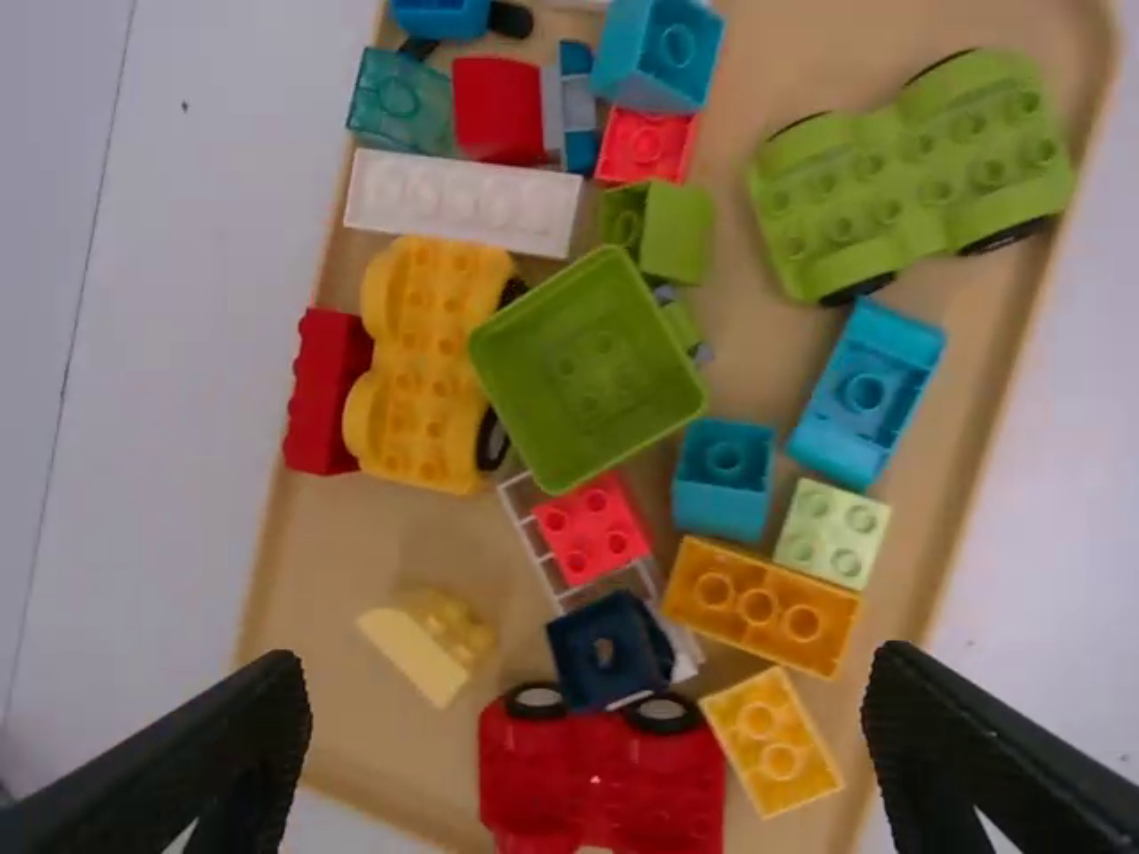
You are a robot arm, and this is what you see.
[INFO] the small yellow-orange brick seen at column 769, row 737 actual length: 48 mm
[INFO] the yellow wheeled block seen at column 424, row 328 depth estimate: 270 mm
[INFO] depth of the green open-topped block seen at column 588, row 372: 251 mm
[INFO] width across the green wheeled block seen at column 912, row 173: 53 mm
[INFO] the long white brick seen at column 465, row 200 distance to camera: 276 mm
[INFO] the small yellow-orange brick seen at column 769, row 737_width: 32 mm
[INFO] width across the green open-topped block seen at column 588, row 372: 67 mm
